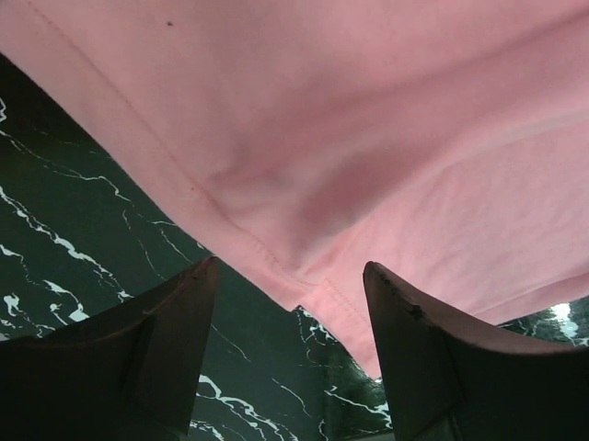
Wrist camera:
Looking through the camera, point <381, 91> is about six inches away.
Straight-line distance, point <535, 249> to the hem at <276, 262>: five inches.
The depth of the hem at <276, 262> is seven inches.
